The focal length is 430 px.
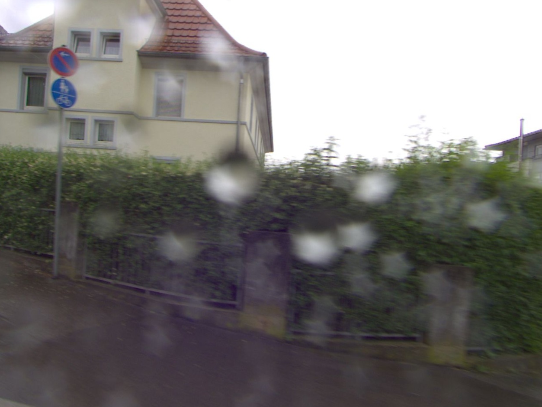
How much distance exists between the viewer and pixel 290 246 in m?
4.79

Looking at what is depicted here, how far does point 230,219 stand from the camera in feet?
16.6

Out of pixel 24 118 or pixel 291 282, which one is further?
pixel 24 118

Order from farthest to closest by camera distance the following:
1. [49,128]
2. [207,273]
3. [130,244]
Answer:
1. [49,128]
2. [130,244]
3. [207,273]

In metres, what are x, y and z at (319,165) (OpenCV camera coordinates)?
(0.58, -0.44, 5.26)

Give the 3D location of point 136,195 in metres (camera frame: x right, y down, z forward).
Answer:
(-1.77, -0.10, 5.53)

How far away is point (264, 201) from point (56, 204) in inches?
137

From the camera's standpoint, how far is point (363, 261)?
16.1 ft

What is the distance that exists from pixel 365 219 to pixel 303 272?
923mm

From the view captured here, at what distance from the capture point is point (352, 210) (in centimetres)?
498

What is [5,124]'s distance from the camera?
14.0m

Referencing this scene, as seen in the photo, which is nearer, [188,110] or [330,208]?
[330,208]

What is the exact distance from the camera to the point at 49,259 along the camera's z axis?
6433 mm

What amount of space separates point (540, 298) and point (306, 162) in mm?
3549

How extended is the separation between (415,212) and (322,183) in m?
1.13

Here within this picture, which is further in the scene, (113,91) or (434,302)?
(113,91)

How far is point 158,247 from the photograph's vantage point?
529 cm

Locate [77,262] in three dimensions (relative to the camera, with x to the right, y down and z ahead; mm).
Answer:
(-2731, 796, 5883)

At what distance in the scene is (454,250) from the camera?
5174mm

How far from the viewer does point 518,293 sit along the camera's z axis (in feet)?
18.2

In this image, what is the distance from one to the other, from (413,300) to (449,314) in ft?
1.36

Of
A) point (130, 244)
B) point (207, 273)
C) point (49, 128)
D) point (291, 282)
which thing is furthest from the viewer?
point (49, 128)

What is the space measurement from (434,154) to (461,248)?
118 centimetres
